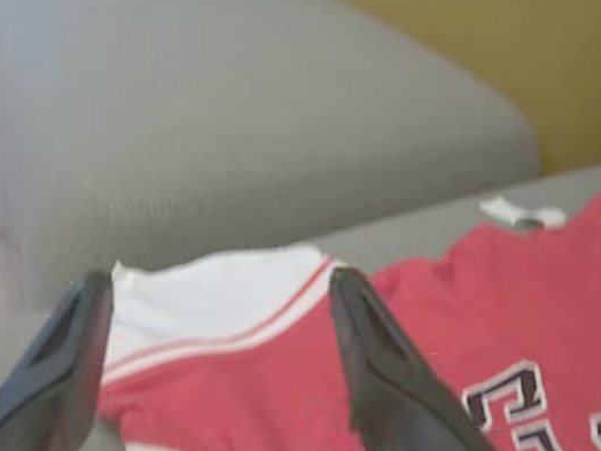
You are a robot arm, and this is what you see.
In this image, the depth of point (309, 402) is roughly 10.0 in.
The straight-line distance between point (197, 436) and point (288, 287) is 4.6 in.
Between point (383, 254) and point (481, 115), the object deeper in the scene is point (481, 115).
Looking through the camera, point (147, 328) is about 11.2 in away.
Relative to the camera, point (288, 287) sits at a depth of 12.7 in.
